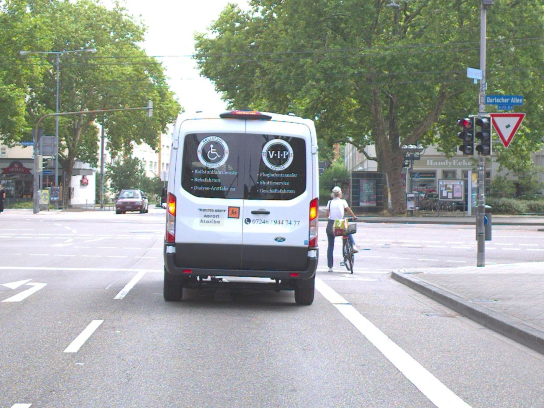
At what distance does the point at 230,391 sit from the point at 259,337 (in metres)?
3.86

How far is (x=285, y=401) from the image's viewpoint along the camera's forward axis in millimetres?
9881

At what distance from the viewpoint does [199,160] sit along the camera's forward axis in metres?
17.6

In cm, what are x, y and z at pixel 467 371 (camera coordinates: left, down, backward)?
(-171, 146, -1195)

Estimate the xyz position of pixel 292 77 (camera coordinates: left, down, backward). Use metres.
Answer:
(-1.06, -6.45, -70.41)

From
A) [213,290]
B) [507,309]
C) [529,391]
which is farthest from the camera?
[213,290]

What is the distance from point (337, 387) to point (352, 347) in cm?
299

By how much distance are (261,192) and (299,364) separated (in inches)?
216

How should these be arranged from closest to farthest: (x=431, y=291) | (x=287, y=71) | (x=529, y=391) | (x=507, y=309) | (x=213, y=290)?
(x=529, y=391) → (x=507, y=309) → (x=213, y=290) → (x=431, y=291) → (x=287, y=71)

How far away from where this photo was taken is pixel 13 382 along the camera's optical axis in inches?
422

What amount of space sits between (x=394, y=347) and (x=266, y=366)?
211 cm

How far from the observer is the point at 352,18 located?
78152 mm

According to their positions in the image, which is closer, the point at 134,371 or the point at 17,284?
the point at 134,371

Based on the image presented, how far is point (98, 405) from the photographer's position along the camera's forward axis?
379 inches

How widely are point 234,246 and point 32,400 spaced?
308 inches

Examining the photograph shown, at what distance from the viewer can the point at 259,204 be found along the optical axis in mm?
17453

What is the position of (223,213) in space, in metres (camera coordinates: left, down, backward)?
(0.61, 0.11, -17.41)

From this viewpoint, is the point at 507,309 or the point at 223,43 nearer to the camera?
the point at 507,309

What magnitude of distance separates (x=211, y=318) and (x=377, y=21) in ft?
190

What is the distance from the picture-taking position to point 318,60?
6975 cm

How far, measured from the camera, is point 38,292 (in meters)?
19.9

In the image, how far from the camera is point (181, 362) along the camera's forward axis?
39.6 ft

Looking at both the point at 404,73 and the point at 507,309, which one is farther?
the point at 404,73
